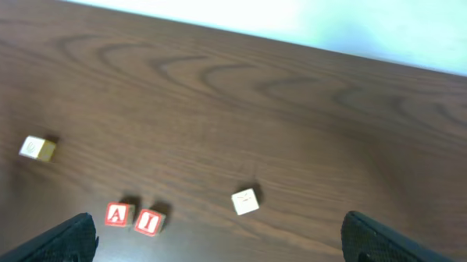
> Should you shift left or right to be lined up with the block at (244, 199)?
right
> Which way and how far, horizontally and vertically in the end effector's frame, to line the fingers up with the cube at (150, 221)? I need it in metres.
0.093 to the left and 0.184 down
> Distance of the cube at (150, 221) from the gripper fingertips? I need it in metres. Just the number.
0.291
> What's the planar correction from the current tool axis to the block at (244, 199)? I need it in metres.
0.041 to the right and 0.159 down
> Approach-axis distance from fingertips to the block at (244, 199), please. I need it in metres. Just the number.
0.224
